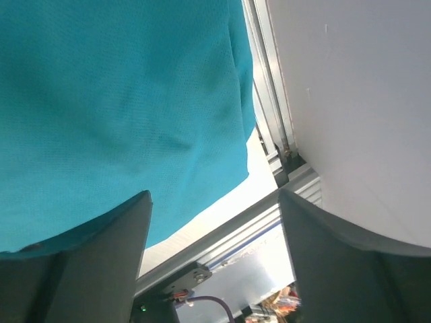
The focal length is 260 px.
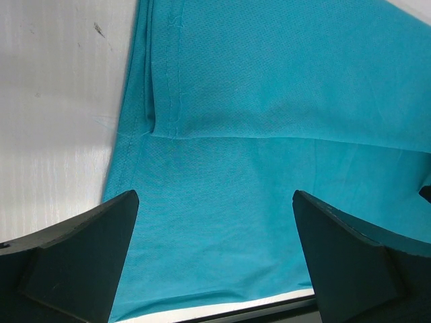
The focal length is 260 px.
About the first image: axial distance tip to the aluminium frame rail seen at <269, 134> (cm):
13.3
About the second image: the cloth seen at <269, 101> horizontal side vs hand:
right
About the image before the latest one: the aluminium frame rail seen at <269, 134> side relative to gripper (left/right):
right
